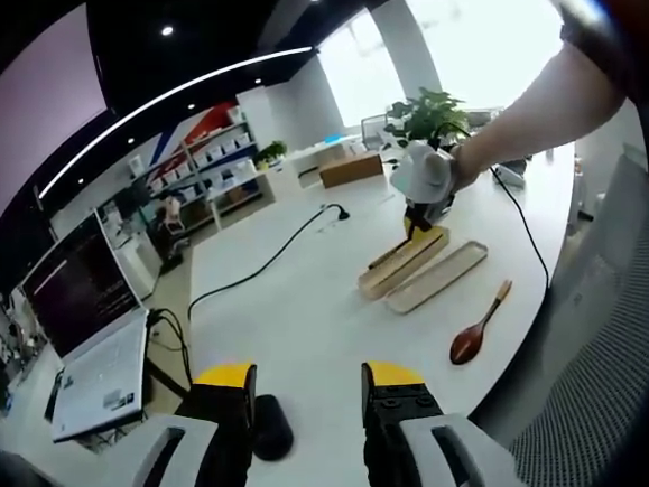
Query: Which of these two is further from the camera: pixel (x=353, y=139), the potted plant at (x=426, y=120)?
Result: Pixel (x=353, y=139)
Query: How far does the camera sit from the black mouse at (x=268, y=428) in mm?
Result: ~219 mm
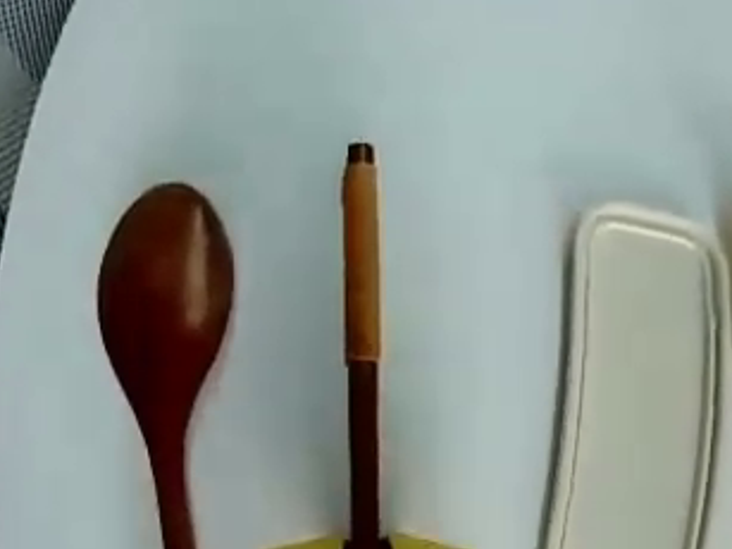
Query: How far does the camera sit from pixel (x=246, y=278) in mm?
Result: ~137 mm
